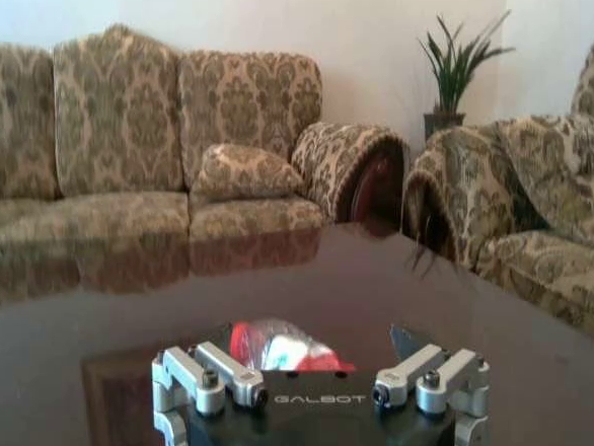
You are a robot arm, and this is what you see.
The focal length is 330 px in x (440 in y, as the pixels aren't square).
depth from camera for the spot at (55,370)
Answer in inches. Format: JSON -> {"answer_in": 14.3}
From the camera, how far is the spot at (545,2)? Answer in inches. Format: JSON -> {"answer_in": 87.3}
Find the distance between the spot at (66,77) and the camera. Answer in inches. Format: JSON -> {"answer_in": 56.4}
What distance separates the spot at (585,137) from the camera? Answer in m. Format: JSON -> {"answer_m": 1.023}
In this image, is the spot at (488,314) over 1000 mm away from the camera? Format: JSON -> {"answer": false}
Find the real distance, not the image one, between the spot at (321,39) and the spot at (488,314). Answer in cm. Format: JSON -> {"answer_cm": 182.0}
